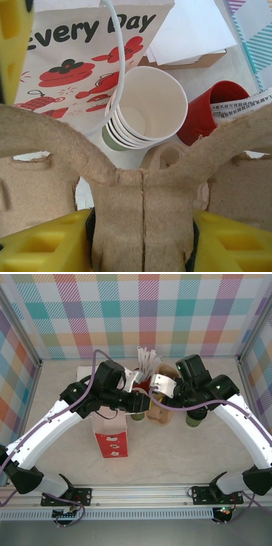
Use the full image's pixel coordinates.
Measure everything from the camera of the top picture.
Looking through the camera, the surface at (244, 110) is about 370 millimetres away.
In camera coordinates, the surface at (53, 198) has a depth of 92 millimetres.
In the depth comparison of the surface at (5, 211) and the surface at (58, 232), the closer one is the surface at (58, 232).
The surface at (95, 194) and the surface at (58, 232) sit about 19 millimetres from each other.
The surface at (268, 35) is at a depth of 529 millimetres.
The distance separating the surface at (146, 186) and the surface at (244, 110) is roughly 359 millimetres.
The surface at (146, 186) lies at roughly 63 millimetres from the camera.
